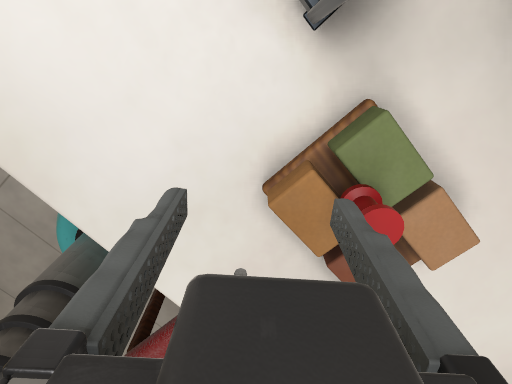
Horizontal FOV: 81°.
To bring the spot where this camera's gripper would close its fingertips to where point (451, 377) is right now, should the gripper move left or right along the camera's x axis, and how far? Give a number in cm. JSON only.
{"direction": "right", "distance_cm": 3.6}

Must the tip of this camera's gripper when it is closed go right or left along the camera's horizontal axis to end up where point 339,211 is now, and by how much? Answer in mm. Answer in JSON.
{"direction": "right", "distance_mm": 41}

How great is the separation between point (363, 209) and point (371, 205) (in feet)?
0.063

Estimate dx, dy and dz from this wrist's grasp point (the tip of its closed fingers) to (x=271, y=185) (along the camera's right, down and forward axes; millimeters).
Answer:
(16, -16, 188)

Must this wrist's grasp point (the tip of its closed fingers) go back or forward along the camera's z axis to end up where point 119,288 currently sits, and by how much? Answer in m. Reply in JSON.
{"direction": "back", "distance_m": 0.079}

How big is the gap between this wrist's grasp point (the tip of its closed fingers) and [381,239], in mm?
67

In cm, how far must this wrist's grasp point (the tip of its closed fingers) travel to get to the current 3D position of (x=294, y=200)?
15.8

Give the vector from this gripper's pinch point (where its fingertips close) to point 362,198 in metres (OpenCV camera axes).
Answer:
(0.105, -0.002, 0.133)

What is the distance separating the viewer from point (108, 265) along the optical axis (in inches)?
3.89

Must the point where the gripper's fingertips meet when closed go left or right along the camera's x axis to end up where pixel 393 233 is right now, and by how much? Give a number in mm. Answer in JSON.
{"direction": "right", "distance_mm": 122}

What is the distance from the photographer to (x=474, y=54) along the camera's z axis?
320mm

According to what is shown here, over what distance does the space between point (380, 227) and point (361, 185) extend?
57 millimetres

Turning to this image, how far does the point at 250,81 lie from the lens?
1.083ft

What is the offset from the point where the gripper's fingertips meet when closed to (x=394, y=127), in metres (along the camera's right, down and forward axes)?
(0.133, -0.071, 0.123)

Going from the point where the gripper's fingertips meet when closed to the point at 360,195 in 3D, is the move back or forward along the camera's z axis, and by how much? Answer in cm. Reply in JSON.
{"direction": "forward", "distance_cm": 13.9}

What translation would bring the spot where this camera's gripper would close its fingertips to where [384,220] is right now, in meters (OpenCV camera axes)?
(0.112, 0.017, 0.097)

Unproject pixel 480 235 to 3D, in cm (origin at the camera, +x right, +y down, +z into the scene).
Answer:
(30.4, 5.9, 40.6)

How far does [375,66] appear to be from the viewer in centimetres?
32.4

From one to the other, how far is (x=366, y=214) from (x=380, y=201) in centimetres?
6.0

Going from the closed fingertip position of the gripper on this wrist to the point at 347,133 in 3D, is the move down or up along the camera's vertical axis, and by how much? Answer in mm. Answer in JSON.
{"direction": "up", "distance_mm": 69}
